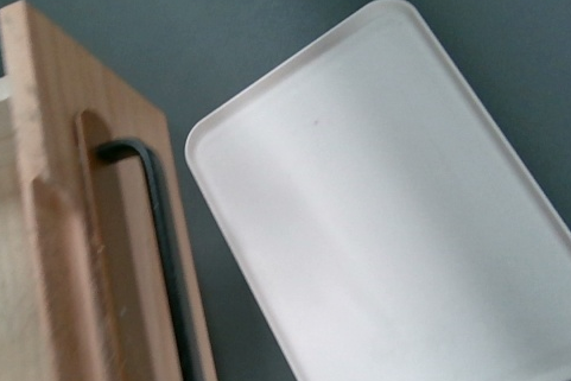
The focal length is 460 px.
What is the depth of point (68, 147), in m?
0.21
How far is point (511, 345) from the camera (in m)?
0.40
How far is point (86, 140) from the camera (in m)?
0.22
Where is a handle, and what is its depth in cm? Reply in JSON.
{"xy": [114, 151], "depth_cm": 23.0}
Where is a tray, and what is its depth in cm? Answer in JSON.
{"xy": [426, 290], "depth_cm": 42.4}
